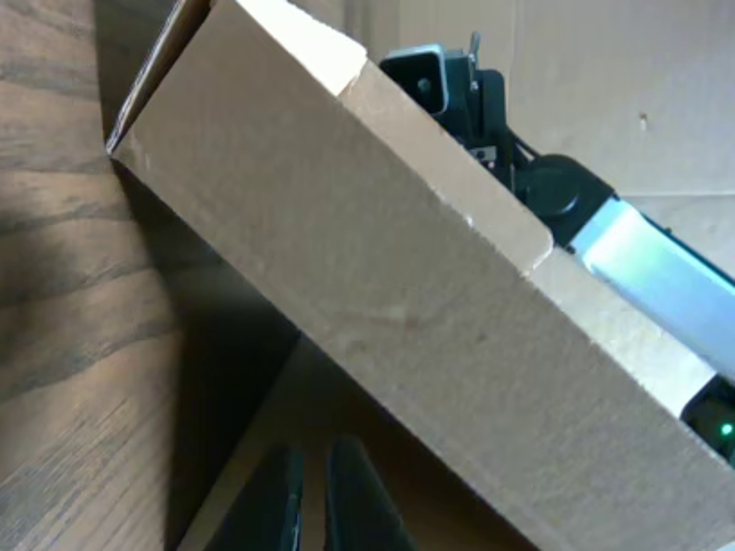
Along the viewing direction, how far away is the surface at (47,487)?
98 mm.

Along the viewing direction, how far away is the surface at (436,415)?
114 mm.

Along the viewing direction, how far away is the surface at (640,153)?
934 mm.

Along the viewing direction, how far away is the surface at (528,517)?
118 mm.

Along the viewing direction, how far away is the surface at (638,213)?
453 mm.

Along the viewing direction, how far away is the surface at (415,150)?
284 mm.

